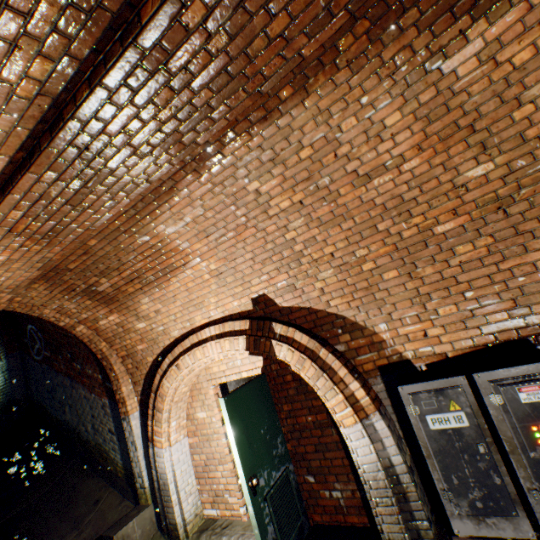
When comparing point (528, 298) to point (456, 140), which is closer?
point (456, 140)

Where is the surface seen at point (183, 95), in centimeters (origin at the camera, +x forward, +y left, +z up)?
(174, 55, 111)

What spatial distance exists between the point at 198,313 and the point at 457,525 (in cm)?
371

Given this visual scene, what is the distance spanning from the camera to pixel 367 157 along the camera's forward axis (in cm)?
254

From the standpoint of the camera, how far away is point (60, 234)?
9.17 feet

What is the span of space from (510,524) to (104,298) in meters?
5.41

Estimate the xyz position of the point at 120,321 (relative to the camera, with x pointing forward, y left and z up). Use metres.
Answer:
(4.80, 2.64, -0.90)

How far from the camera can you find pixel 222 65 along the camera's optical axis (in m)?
1.63

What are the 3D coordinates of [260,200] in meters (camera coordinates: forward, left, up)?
(2.94, 0.10, 0.75)

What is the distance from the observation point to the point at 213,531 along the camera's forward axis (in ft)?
14.0

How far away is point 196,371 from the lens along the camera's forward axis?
4464 mm

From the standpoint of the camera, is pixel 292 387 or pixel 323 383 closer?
pixel 323 383

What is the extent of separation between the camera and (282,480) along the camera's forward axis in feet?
11.8

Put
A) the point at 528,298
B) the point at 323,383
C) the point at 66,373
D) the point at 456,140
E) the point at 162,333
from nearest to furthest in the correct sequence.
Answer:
the point at 456,140
the point at 528,298
the point at 323,383
the point at 162,333
the point at 66,373

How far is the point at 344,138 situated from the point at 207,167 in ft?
4.21

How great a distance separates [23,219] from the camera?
240 cm

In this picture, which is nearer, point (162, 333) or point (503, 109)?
point (503, 109)

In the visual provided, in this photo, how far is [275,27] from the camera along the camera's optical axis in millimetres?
1518

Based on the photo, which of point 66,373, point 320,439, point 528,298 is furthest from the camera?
point 66,373

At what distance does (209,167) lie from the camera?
2.58 m

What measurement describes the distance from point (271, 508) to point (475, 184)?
4.14 m

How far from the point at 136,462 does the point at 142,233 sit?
4485 millimetres

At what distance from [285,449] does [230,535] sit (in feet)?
5.29
